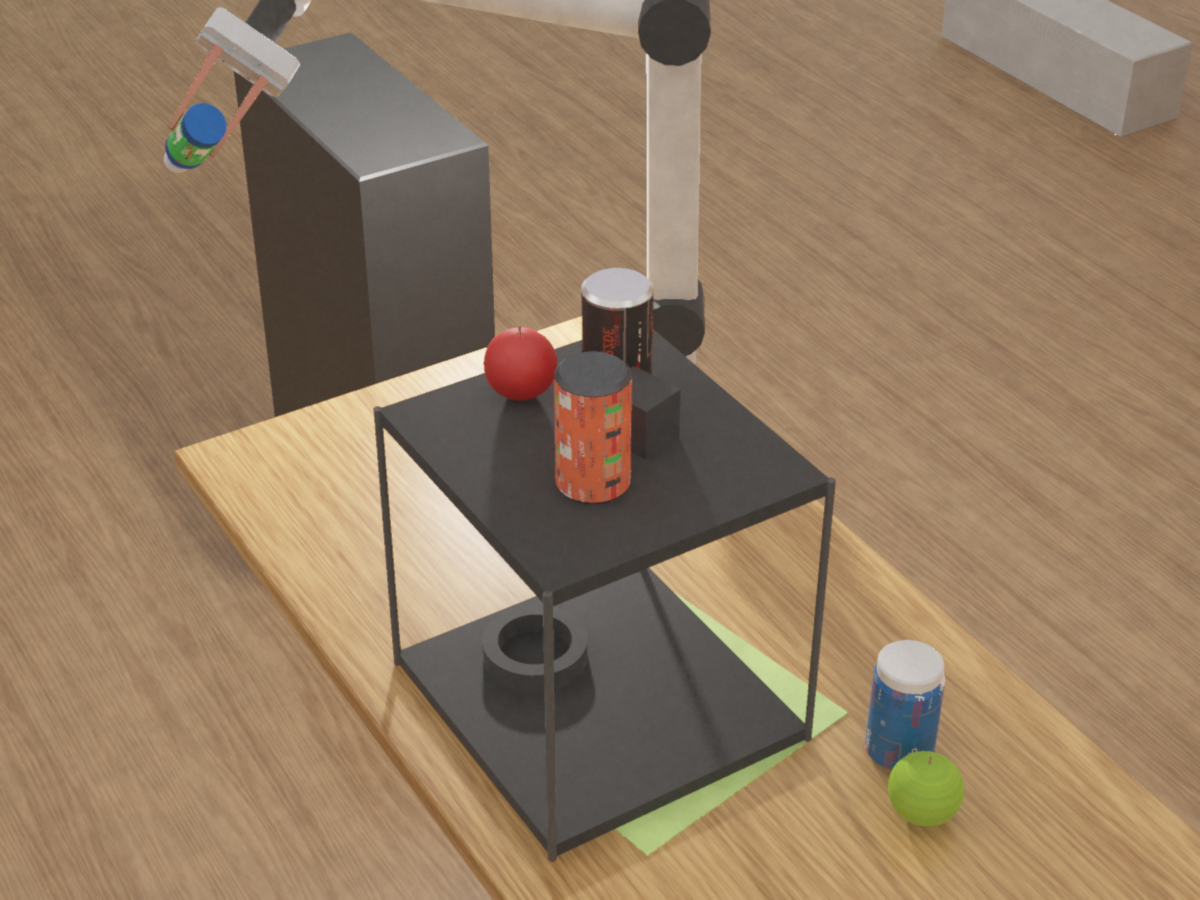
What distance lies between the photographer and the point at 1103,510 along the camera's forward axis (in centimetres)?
367.5

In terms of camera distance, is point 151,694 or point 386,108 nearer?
point 386,108

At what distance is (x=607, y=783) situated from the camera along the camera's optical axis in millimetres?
1861

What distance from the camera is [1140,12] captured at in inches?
216.25

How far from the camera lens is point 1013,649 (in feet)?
11.035

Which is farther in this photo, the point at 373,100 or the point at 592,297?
the point at 373,100

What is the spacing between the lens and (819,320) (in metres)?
4.203

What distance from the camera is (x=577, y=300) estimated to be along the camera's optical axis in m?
4.265

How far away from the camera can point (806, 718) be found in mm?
1913

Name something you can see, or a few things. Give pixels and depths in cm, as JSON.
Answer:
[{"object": "jar", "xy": [904, 702], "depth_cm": 183.8}]

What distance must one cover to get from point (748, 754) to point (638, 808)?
127mm

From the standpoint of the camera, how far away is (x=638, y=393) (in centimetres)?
175.6

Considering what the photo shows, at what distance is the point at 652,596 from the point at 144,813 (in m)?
1.308

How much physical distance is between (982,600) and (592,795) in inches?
69.23

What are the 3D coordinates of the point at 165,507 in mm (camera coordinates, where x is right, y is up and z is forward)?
(-819, -108, 3675)

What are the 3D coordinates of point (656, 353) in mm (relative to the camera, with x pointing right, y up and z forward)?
(55, 94, 1903)

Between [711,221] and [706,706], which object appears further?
[711,221]

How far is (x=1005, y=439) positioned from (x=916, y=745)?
2.068 metres
